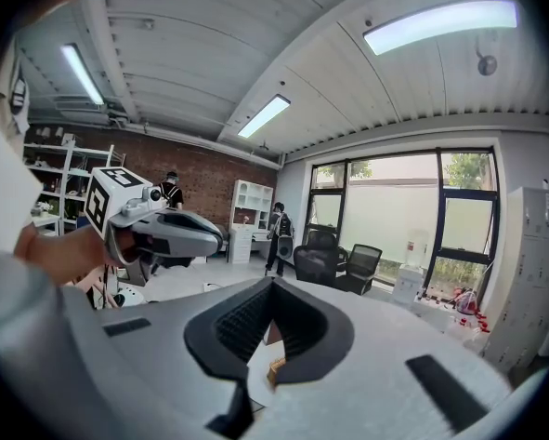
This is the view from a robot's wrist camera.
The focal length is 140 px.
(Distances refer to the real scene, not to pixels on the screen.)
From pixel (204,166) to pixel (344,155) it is 3.14 m.
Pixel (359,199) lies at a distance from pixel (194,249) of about 2.95 m.
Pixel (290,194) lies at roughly 3.66 m from the camera.
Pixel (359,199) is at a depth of 2.47 m.
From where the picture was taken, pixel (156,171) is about 2.40 m away.
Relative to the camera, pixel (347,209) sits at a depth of 2.67 m.
